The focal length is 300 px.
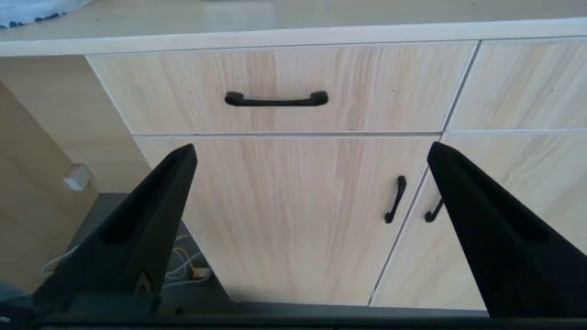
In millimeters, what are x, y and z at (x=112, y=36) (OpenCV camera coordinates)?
(-199, -143, 335)

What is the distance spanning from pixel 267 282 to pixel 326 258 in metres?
0.233

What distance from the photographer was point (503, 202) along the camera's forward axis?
89 mm

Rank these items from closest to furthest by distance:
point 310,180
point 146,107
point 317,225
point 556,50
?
point 556,50, point 146,107, point 310,180, point 317,225

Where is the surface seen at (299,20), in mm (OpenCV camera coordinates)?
(8, -158, 330)

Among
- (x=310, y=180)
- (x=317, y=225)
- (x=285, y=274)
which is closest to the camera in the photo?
(x=310, y=180)

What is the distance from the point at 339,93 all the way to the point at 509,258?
314 mm

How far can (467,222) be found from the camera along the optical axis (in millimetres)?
97

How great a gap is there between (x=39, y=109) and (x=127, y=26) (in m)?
0.993

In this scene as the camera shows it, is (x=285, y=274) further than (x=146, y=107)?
Yes

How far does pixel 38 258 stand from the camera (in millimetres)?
1109

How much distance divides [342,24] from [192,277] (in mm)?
1073

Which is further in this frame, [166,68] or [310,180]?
[310,180]

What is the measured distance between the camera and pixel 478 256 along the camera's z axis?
0.302 feet

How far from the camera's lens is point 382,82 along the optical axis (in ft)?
1.171

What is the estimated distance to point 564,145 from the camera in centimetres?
42.8

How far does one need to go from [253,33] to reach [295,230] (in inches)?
16.02

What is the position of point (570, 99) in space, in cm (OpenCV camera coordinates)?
(33.9, -8.1, 36.9)

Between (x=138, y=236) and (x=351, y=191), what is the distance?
460 millimetres

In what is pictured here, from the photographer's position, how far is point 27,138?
3.495ft

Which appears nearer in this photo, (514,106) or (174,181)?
(174,181)

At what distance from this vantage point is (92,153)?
121.3 centimetres

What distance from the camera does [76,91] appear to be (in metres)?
0.991
